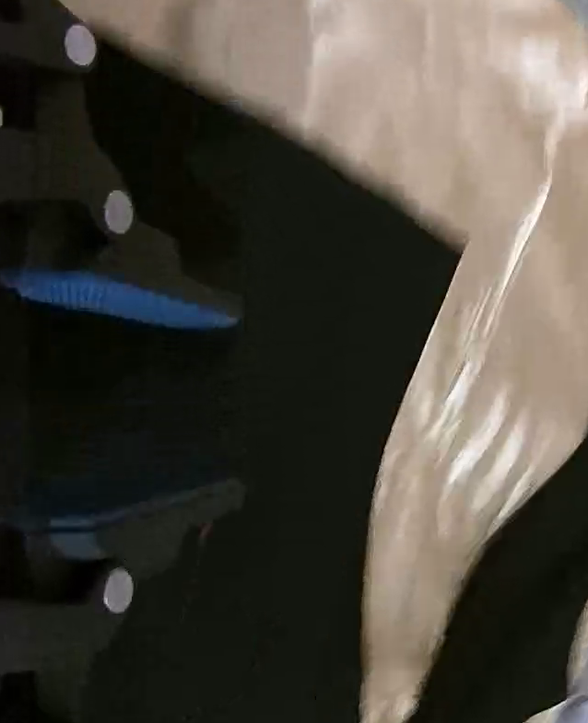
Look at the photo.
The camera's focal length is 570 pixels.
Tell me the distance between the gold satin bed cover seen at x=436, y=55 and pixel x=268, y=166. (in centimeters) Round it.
8 cm
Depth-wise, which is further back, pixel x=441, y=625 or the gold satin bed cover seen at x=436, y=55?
pixel x=441, y=625
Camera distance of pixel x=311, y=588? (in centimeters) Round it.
20 cm
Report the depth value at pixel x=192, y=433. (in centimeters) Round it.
17 cm
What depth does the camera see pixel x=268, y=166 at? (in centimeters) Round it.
16 cm
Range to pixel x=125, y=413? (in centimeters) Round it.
15 cm
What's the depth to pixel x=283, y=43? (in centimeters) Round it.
16 cm
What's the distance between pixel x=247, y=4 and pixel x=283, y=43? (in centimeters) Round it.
2 cm
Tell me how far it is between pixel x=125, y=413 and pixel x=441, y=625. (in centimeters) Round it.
20 cm
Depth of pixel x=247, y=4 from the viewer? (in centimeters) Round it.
15 cm
